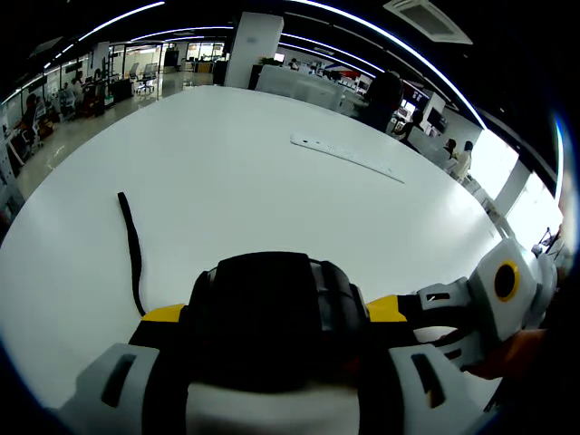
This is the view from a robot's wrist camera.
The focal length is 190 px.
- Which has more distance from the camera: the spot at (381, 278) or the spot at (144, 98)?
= spot at (144, 98)
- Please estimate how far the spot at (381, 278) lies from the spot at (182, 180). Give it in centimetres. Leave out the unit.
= 25.3
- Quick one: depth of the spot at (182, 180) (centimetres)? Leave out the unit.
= 20.5
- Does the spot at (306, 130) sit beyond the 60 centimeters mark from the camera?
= No.
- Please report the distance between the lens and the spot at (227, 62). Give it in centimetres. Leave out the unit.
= 336.6
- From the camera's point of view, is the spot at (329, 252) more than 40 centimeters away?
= No.
